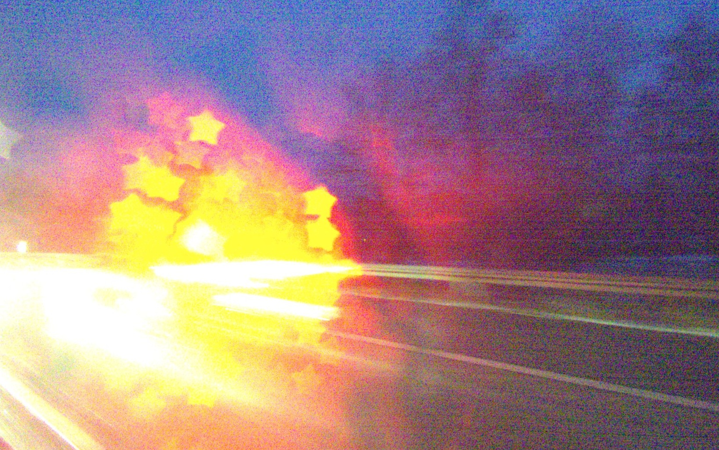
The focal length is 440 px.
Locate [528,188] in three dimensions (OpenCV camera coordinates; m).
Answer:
(9.22, -1.95, 24.37)

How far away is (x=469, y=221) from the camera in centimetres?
2999

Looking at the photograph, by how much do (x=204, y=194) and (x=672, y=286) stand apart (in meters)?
63.8

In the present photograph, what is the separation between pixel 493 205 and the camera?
25488mm

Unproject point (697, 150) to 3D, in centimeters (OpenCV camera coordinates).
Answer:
(2005, -427, 2686)

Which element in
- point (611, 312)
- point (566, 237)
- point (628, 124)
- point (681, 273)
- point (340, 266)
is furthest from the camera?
point (628, 124)

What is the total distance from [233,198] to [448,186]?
156 feet

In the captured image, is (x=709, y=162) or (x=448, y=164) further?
(x=709, y=162)

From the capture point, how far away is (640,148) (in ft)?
126

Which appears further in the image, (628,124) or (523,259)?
(628,124)

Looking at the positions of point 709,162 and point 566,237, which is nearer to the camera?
point 566,237

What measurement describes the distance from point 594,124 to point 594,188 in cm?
363

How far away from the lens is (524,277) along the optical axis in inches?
344

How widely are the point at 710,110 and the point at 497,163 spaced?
1375cm

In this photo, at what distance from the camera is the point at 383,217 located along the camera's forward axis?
1181 inches

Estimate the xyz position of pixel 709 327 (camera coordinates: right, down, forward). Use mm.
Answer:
(5187, 1465, 6686)

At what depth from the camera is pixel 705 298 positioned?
6.95 metres

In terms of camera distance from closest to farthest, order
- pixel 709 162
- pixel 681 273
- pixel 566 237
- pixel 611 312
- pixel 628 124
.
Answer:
1. pixel 681 273
2. pixel 611 312
3. pixel 566 237
4. pixel 709 162
5. pixel 628 124

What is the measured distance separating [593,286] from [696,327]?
60.9 inches

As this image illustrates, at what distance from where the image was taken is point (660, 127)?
109ft

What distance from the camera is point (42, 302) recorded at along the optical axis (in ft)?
31.9

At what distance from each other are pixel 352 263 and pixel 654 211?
129 ft

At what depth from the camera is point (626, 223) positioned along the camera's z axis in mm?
24179
